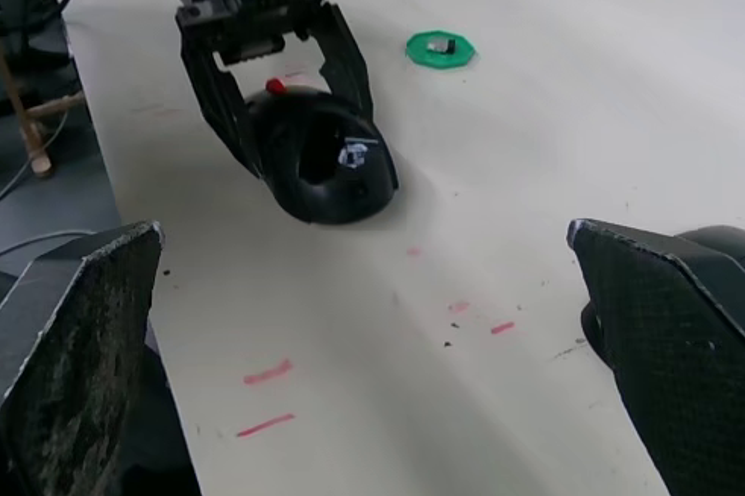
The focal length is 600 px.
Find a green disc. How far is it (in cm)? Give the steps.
Position in the image: (439, 50)
Endpoints: (406, 43), (472, 56)
Span in pixels = √((472 - 406)² + (56 - 43)²) = 67 px
Actual span ≈ 4.5 cm
Depth = focal length × actual span / span in pixels = 600 × 4.5 / 67 = 40.3 cm
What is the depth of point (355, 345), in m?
0.24
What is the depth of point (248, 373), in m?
0.24
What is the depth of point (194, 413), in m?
0.23
